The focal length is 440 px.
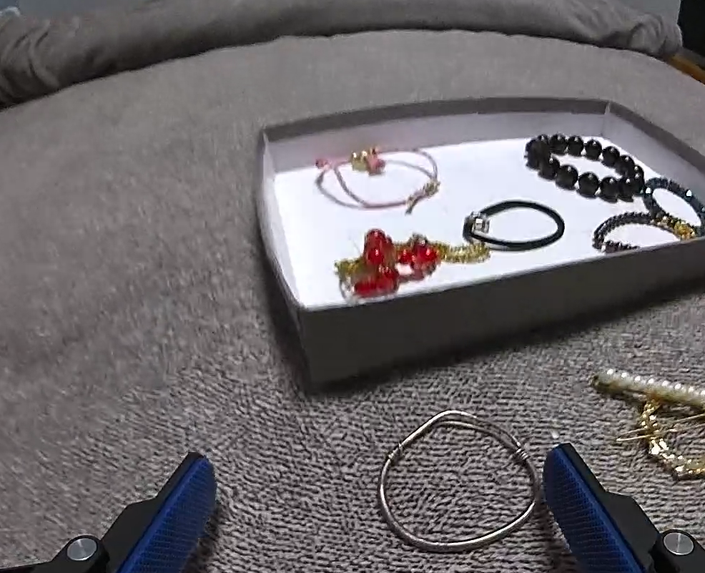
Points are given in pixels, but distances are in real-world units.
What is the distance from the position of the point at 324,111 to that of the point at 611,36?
2.649 ft

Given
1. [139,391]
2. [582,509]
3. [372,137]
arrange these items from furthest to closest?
[372,137], [139,391], [582,509]

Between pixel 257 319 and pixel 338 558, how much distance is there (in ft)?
0.34

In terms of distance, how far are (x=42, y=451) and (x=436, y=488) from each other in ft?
0.48

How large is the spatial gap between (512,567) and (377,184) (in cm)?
22.0

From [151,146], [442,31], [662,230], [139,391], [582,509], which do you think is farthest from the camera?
[442,31]

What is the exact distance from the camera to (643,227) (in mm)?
223

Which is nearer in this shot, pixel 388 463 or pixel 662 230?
pixel 388 463

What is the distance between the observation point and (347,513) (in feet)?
0.38

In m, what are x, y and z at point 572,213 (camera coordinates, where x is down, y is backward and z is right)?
(-0.046, -0.233, 0.127)

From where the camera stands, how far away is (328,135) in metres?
0.28

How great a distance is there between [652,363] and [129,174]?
36.3 centimetres

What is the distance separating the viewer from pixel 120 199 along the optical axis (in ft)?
0.93

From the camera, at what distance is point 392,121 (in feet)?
0.95

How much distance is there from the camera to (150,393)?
15.3 centimetres

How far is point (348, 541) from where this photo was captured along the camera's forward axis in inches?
4.22

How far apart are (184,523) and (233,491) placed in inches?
1.41

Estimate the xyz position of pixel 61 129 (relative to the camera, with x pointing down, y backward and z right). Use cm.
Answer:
(-21.5, -46.0, -38.2)

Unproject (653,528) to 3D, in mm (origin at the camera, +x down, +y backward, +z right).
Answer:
(47, -63, 60)

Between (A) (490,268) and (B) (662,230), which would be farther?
(B) (662,230)

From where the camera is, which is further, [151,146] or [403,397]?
[151,146]

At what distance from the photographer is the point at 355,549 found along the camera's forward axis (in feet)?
0.34

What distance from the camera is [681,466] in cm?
10.9
